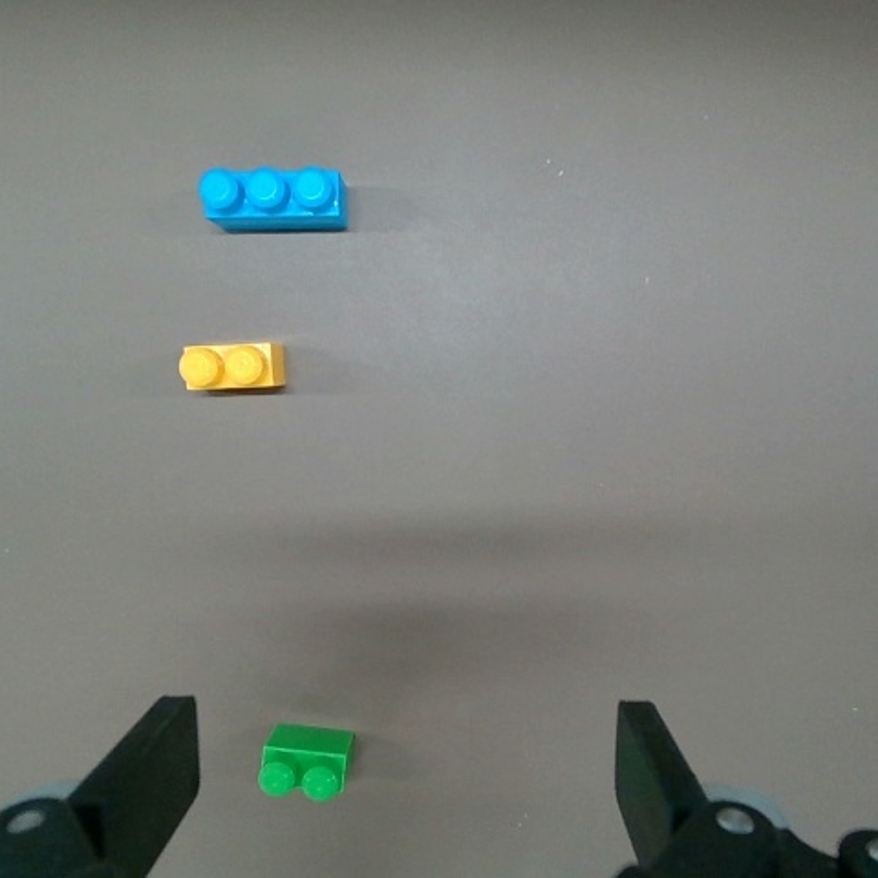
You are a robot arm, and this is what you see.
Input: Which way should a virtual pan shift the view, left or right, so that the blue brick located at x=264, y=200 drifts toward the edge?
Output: right
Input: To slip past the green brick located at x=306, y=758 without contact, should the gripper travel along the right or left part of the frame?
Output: right
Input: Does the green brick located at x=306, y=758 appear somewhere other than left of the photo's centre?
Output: no
